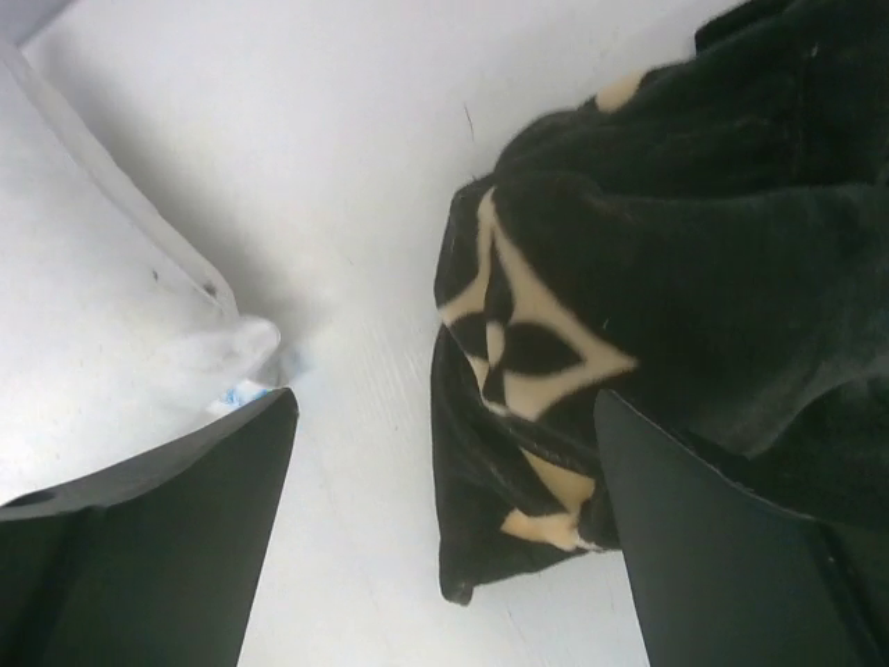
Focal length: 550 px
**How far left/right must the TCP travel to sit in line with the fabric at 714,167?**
Right by 13.3 cm.

